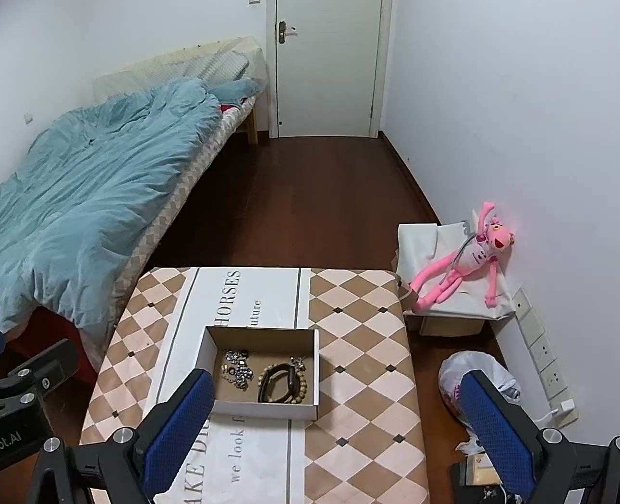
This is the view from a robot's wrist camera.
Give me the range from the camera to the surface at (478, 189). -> Approximately 98.4 cm
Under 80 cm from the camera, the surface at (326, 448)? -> Yes
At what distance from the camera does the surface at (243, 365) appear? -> Approximately 44.9 cm
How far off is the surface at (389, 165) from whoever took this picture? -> Approximately 204.7 cm
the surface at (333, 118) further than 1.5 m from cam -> Yes
